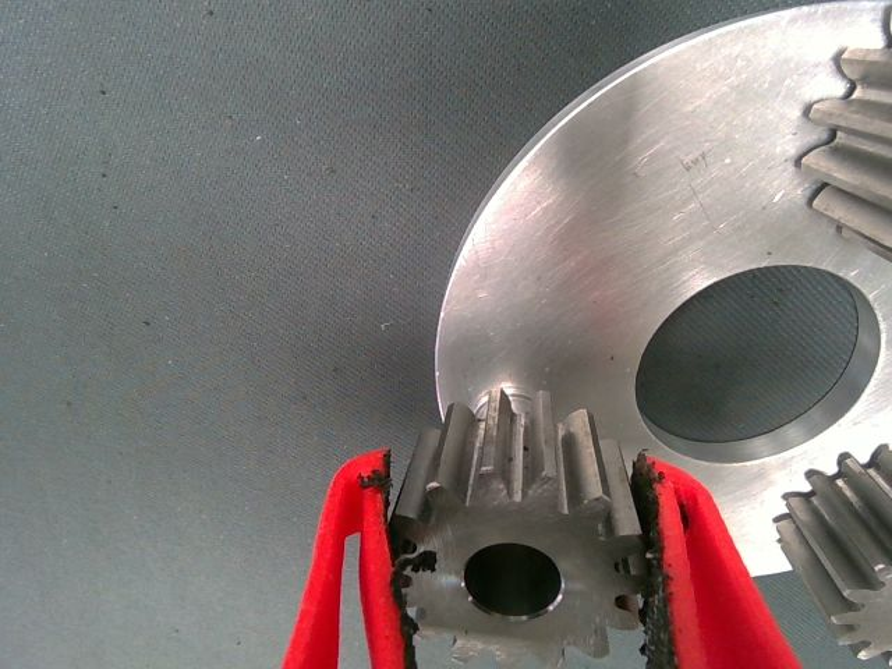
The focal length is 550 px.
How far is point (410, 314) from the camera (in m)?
0.122
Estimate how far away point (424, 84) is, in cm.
9.8
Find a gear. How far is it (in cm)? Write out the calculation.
Pixel: (520, 551)
Edges: (392, 528), (639, 528)
Apparent size = 639 - 392 = 247 px
Actual size: about 3.6 cm
Distance = focal length * actual size / apparent size = 550 * 3.6 / 247 = 8.0 cm
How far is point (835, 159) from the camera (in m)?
0.093
